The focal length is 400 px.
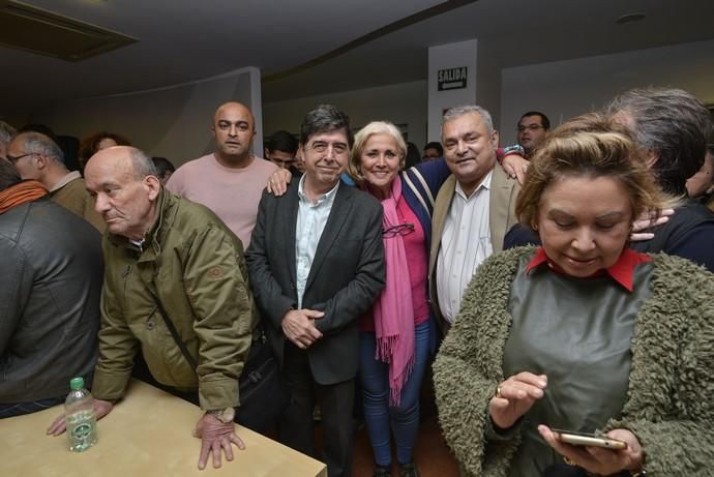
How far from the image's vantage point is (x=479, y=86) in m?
5.30

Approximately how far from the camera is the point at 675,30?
491 cm

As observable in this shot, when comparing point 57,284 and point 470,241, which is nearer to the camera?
point 57,284

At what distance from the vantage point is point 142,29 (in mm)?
4246

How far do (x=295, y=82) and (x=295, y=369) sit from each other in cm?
679

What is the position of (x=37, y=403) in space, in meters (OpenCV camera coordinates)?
(-1.09, 0.56, 1.35)

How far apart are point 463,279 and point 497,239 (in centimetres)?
23

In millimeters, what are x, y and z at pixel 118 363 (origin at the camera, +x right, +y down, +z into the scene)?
(-836, 439, 1390)

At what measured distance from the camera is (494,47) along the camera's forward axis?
5.38 metres

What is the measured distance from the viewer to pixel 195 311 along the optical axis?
132cm

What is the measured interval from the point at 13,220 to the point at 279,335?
3.24ft

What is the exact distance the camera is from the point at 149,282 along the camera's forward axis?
1.29 m

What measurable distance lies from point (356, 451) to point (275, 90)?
7.39 meters

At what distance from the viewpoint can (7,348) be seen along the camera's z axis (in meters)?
1.33

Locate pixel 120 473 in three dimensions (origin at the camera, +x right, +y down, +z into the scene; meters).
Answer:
(-0.64, 0.63, 1.07)

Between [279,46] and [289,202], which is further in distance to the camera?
[279,46]

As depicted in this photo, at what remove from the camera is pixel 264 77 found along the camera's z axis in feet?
22.0

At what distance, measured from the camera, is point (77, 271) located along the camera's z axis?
1.40 m

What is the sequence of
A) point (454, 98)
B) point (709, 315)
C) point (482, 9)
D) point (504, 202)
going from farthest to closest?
point (454, 98)
point (482, 9)
point (504, 202)
point (709, 315)

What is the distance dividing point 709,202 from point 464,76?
352cm

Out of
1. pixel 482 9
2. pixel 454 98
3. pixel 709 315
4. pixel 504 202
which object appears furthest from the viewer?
pixel 454 98

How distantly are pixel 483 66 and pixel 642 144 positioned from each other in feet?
16.2

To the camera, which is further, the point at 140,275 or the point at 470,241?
the point at 470,241
